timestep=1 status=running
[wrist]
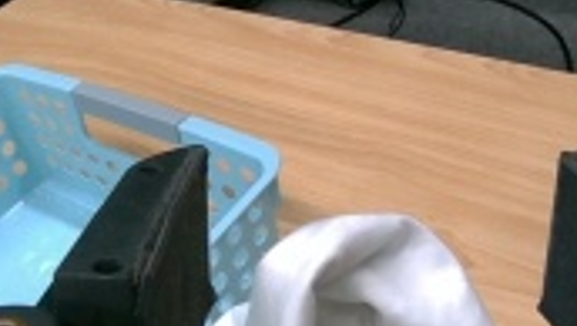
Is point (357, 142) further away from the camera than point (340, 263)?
Yep.

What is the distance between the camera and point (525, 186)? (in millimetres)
~398 millimetres.

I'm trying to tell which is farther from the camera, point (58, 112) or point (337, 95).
Point (337, 95).

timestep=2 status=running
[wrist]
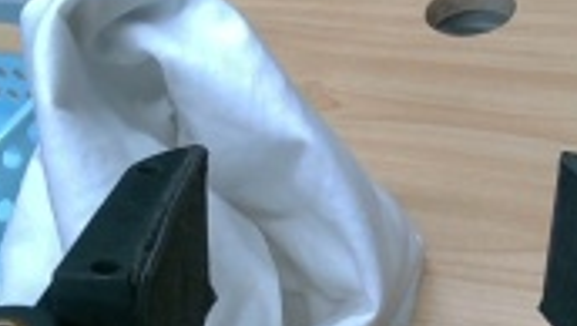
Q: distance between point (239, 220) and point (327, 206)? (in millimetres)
~30 millimetres.

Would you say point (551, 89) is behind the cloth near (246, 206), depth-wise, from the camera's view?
Yep.

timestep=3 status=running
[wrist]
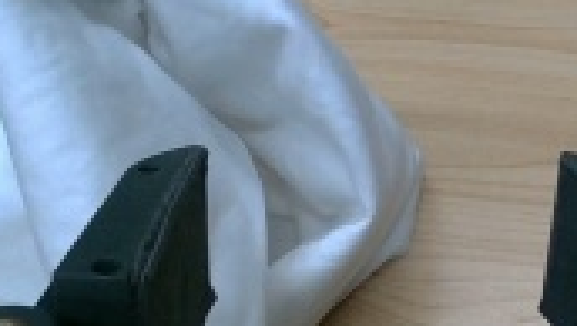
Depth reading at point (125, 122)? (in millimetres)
~161 millimetres.

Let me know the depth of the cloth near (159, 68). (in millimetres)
~186 millimetres.

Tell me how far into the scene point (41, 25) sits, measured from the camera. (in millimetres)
~153 millimetres.

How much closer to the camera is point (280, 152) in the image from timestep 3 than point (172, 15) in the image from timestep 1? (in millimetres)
400 millimetres.

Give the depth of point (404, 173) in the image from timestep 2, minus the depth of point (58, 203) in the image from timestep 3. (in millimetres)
174 millimetres.

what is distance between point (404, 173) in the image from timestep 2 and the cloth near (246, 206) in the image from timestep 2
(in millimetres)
~117 millimetres.

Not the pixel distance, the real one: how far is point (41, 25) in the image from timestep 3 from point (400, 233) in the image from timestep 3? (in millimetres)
~138 millimetres.

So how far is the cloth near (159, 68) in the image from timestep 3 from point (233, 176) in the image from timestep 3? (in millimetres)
~34 millimetres.

